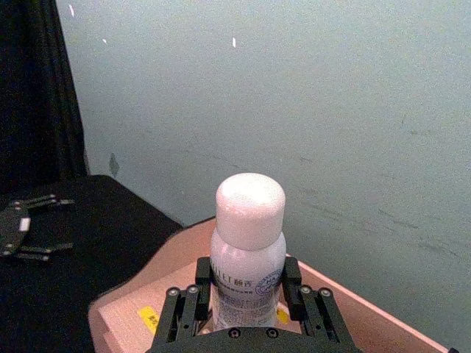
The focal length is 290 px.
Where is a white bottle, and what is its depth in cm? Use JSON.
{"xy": [247, 242], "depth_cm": 13.1}
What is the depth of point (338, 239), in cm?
36.6
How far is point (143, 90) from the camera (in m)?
0.61
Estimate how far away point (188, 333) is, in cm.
11.2
